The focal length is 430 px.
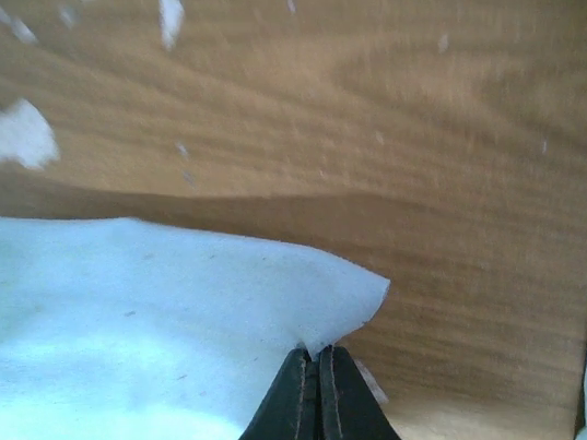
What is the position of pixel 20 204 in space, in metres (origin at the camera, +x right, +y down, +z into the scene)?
(-0.081, -0.004, 0.130)

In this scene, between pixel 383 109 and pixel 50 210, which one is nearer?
pixel 383 109

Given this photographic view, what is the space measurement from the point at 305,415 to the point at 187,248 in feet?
0.167

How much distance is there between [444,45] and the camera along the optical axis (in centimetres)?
10.1

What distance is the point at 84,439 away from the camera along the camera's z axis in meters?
0.109

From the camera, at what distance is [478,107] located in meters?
0.101

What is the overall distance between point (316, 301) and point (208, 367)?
31 mm

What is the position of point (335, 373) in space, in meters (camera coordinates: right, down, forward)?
(0.008, 0.028, 0.078)

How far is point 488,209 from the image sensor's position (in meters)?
0.102

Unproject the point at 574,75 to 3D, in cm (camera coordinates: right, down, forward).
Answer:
(6.6, -3.4, 9.6)

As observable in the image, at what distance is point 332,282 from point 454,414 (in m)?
0.051

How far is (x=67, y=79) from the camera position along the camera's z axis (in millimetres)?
123

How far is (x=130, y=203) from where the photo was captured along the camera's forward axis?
12.2 centimetres

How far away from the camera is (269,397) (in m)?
0.070

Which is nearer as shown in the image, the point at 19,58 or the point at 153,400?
the point at 153,400

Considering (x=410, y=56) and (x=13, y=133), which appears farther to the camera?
(x=13, y=133)

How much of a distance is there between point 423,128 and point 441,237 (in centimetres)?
2.7

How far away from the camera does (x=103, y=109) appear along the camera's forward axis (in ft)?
0.399

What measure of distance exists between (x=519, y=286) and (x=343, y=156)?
0.054m

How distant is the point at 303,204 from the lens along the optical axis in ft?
0.367

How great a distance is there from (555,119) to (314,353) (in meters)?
0.079
